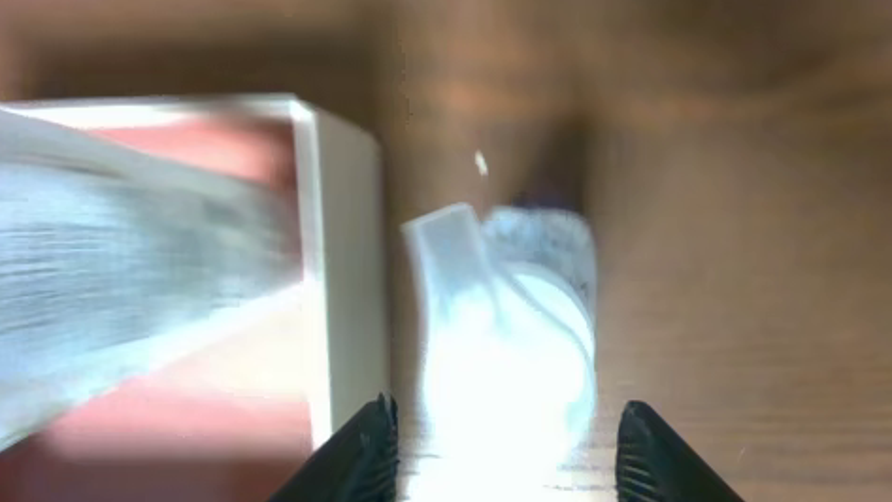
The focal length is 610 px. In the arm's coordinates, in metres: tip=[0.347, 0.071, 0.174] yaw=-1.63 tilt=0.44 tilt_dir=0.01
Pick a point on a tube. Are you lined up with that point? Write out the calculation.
Tube: at (78, 248)
Spot straight below the gripper: (522, 305)
Offset right in the picture: about -0.092 m
Offset up in the picture: about 0.030 m
Picture right, in the arm's axes = (cos(yaw), sin(yaw)) = (cos(-1.63), sin(-1.63)) = (-0.059, -0.998)
Picture up, in the arm's axes = (-sin(yaw), cos(yaw)) = (0.998, -0.059)
Move = offset right * picture right + offset up * picture up = -0.092 * (-0.059, -0.998) + 0.030 * (0.998, -0.059) = (0.035, 0.090) m
New position = tip + move = (0.347, 0.071) + (0.035, 0.090) = (0.382, 0.161) m
Distance to move = sqrt(0.035^2 + 0.090^2) = 0.097 m
Lined up (within 0.02 m)? 0.097 >= 0.02, so no
